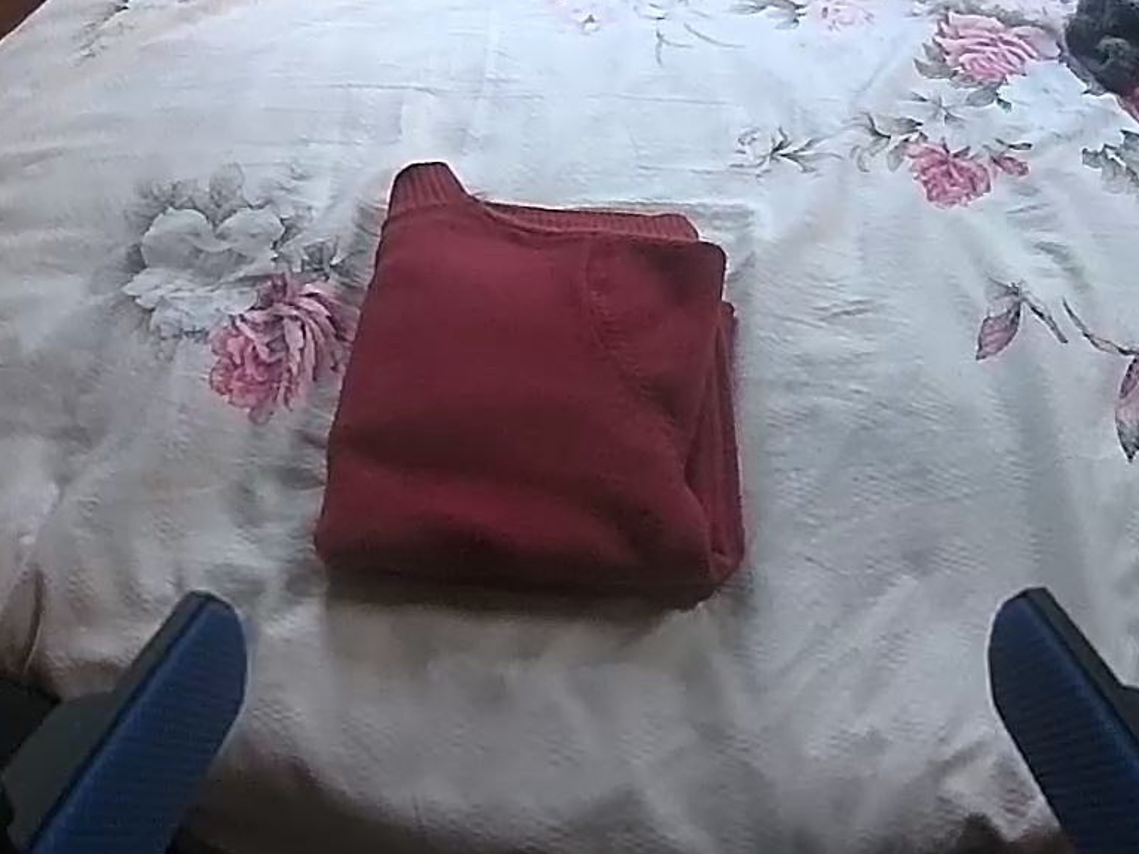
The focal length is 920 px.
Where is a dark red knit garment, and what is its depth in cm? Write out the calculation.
Location: (536, 379)
Opposite edges: (348, 362), (729, 404)
Apparent size = √((729 − 348)² + (404 − 362)²) = 383 px
Actual size ≈ 24.5 cm
Distance from the camera = focal length × actual size / apparent size = 920 × 24.5 / 383 = 58.9 cm
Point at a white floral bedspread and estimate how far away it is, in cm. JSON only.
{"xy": [40, 400], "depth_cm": 54.1}
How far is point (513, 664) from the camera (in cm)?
45.8
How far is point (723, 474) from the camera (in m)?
0.539
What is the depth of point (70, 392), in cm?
54.5
